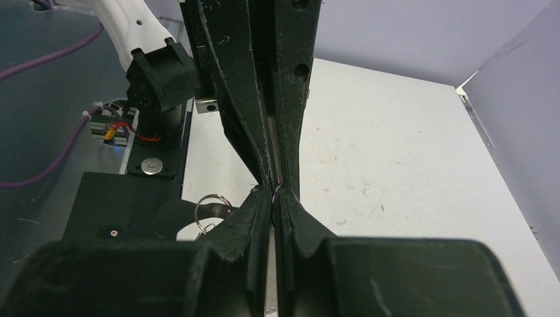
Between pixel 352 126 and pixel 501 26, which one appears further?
pixel 501 26

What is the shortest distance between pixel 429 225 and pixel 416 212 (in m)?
0.03

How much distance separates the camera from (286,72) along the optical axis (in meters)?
0.14

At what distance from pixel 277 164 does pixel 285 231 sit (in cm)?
6.2

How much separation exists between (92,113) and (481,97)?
925mm

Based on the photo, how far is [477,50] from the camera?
739 mm

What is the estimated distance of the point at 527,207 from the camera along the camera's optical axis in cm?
63.3

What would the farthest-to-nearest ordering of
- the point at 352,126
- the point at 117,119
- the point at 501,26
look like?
1. the point at 501,26
2. the point at 352,126
3. the point at 117,119

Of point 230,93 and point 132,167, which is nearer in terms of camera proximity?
point 230,93

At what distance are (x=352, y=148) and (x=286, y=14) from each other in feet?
1.55

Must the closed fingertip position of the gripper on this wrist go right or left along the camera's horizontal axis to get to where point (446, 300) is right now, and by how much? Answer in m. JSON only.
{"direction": "right", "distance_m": 0.020}

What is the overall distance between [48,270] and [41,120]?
519 mm

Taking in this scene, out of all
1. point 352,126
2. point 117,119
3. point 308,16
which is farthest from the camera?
point 352,126

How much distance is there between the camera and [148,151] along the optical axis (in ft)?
1.45

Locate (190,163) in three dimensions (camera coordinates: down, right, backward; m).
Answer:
(0.009, -0.140, -0.459)

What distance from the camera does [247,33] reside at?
0.13 meters

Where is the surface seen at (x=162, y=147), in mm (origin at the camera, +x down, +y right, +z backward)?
(-17, -183, -452)

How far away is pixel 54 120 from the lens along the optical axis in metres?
0.43

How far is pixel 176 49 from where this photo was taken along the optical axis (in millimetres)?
370

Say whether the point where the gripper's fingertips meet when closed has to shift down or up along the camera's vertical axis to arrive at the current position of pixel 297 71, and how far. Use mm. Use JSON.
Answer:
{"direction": "up", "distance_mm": 62}

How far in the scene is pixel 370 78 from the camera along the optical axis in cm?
72.7

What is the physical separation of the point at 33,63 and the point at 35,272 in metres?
0.61

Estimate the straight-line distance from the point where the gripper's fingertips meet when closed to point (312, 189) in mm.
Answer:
354

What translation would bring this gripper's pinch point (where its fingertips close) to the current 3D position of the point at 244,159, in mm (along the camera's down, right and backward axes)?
(-17, -18, -36)

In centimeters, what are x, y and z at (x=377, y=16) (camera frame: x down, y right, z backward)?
(-32.0, 22.6, -64.5)

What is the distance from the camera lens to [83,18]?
0.56 m

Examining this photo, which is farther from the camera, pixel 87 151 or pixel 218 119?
pixel 218 119
